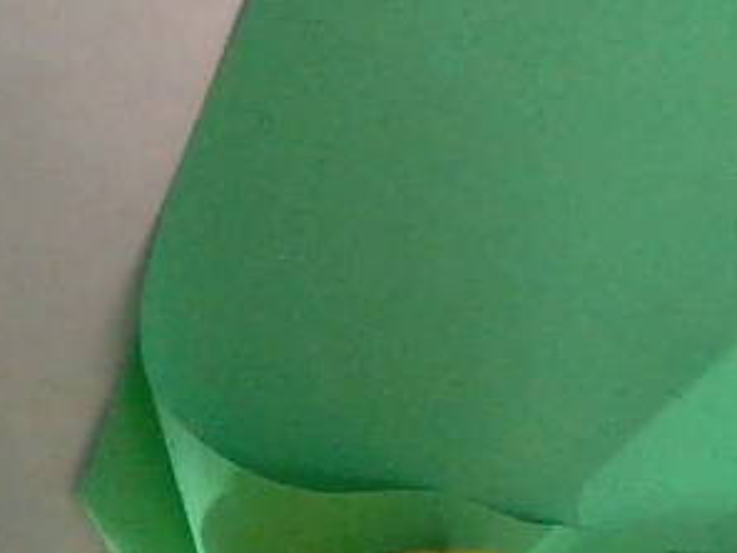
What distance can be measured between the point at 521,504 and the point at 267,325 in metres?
0.04

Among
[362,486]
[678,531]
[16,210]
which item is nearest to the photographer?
[16,210]

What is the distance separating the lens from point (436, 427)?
0.09 meters

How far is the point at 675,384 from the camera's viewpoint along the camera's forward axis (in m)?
0.10

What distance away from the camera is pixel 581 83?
80 millimetres

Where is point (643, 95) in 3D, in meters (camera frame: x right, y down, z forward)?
(0.024, -0.016, 0.085)

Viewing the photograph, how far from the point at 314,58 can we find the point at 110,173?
16mm

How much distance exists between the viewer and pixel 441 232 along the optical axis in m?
0.08

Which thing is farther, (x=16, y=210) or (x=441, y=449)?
(x=441, y=449)

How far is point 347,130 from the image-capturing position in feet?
0.23

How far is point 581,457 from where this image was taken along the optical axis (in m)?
0.10

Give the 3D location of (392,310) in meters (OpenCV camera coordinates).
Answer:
(0.002, 0.003, 0.078)

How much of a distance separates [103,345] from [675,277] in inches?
2.26

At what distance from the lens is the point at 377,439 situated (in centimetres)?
8.3

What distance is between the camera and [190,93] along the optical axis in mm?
63

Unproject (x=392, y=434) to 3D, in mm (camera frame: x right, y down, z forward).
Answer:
(2, 13, 83)

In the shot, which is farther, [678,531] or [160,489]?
[678,531]

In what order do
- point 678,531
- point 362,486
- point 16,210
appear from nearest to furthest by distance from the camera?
point 16,210 < point 362,486 < point 678,531

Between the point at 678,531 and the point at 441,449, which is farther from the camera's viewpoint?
the point at 678,531

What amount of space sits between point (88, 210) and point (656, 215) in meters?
0.05

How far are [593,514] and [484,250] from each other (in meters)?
0.04

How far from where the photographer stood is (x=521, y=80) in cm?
7.7

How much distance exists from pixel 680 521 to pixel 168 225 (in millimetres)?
78
